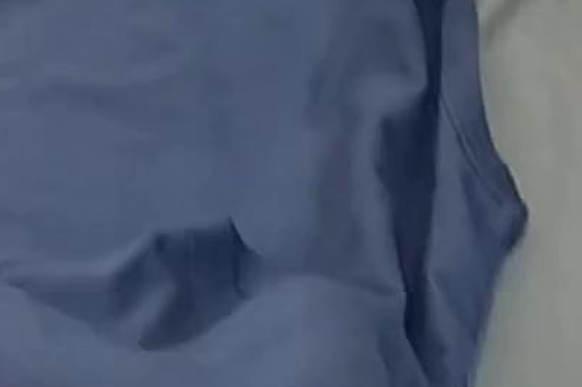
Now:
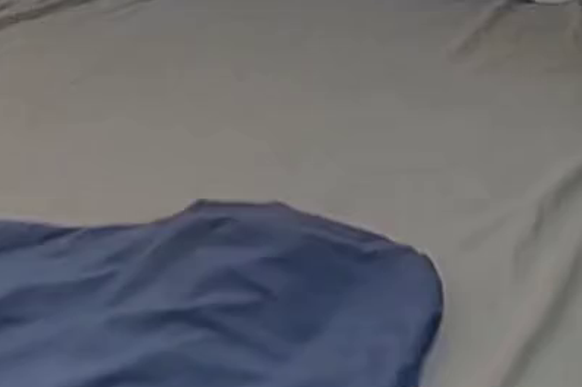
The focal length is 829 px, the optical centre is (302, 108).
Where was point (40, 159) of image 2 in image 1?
out of view
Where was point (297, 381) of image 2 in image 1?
out of view
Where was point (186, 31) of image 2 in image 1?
out of view
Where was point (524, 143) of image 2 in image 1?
out of view
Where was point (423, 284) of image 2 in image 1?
out of view
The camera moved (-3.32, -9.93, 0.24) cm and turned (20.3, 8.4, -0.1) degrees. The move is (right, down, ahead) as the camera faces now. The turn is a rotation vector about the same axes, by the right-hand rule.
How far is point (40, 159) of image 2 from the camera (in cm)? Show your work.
Same point in image 1: out of view, so can't triangulate
Depth ≈ 76.2 cm
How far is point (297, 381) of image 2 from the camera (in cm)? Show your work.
Same point in image 1: out of view, so can't triangulate
Depth ≈ 47.0 cm
